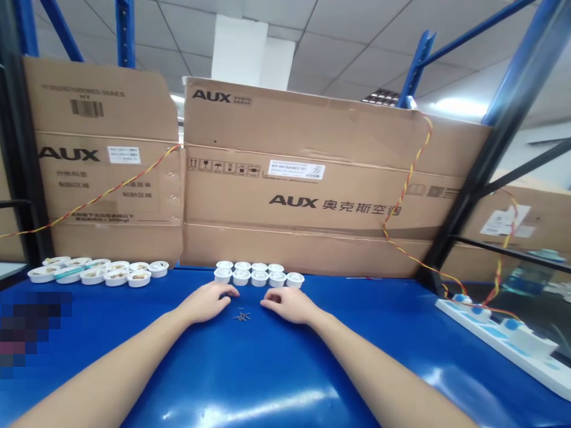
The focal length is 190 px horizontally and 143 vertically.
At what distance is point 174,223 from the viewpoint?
474mm

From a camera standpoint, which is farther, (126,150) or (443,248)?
(443,248)

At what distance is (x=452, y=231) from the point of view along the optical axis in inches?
26.18

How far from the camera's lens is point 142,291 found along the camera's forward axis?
431mm

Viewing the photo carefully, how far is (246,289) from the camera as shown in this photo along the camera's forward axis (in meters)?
0.478

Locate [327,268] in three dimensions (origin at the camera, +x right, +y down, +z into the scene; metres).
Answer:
(0.129, 0.234, 0.630)

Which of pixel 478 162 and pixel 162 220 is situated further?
pixel 478 162

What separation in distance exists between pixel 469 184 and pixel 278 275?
0.641 metres

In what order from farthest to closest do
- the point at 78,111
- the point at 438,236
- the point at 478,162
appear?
the point at 438,236
the point at 478,162
the point at 78,111

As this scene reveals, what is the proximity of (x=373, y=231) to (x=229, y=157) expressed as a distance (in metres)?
0.499

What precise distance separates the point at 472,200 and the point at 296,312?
65.1cm

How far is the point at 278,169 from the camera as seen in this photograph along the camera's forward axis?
0.485 meters

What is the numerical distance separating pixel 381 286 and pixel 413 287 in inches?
3.95

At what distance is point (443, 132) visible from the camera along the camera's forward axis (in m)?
0.550

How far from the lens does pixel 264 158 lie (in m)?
0.472

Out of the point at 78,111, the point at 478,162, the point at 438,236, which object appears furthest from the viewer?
the point at 438,236

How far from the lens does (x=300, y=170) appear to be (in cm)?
49.7

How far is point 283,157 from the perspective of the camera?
478mm

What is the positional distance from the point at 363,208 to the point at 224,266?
45.1 cm

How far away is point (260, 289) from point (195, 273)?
20.5cm

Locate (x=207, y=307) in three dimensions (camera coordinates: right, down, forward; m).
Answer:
(-0.151, 0.237, 0.342)

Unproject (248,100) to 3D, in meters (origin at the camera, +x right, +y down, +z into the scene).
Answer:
(-0.084, -0.336, 0.415)
